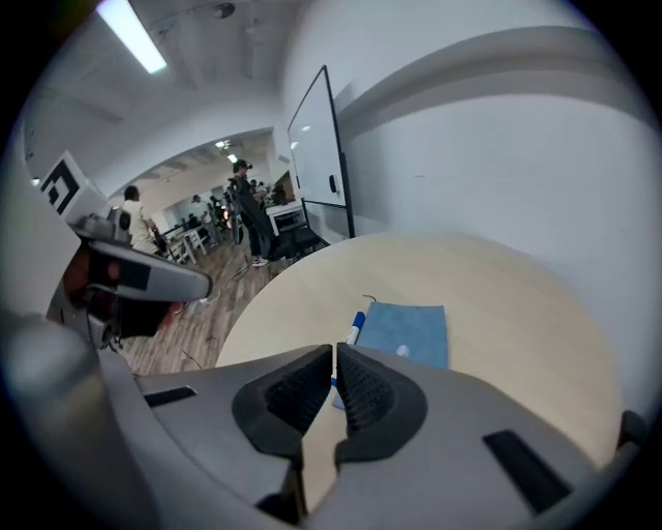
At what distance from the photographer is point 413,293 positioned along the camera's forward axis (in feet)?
1.164

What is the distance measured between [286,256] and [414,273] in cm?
135.5

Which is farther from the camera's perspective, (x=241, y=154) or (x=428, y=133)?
(x=241, y=154)

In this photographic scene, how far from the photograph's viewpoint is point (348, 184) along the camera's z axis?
37.02 inches

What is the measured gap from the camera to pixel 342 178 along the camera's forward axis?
36.53 inches

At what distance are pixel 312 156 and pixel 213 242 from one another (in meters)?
5.131

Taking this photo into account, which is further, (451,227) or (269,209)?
(269,209)

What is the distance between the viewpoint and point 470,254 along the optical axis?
457 mm

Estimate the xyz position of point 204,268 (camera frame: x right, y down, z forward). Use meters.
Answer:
(-3.028, 0.071, 3.035)

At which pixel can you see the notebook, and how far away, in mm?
(409, 332), 257 mm

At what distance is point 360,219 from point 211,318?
82.75 inches

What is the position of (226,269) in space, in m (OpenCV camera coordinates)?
(-2.145, 0.081, 2.745)

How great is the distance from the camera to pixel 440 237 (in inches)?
23.92

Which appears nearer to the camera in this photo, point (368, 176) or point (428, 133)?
point (428, 133)

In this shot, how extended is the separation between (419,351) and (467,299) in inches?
7.65

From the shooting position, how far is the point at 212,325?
58.34 inches

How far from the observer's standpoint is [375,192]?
1.172 metres

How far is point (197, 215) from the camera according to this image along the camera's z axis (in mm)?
4066
